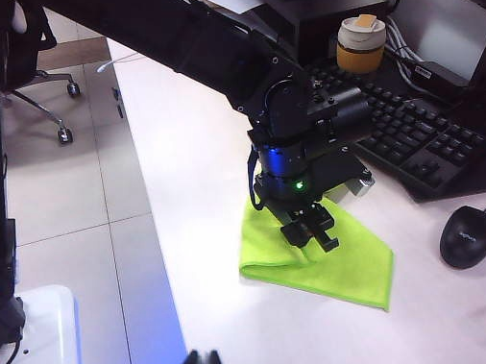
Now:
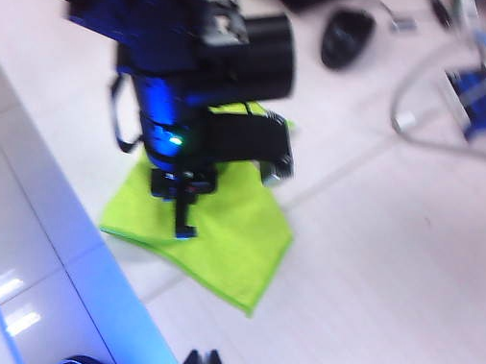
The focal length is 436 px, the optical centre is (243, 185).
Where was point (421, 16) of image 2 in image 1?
out of view
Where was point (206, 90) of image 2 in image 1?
moved
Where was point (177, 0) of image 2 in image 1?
moved
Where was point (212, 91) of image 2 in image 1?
moved
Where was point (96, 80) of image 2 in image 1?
[225, 230]
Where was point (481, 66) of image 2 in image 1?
out of view
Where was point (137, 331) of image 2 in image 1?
out of view
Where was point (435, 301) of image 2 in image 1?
out of view
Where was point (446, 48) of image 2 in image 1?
out of view
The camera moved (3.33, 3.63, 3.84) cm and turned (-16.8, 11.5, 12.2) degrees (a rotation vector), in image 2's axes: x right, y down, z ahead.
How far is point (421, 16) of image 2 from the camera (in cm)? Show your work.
In image 1: out of view, so can't triangulate
Estimated depth ≈ 62.0 cm
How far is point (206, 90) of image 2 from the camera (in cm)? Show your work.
In image 1: it moved, so can't triangulate
Estimated depth ≈ 28.0 cm
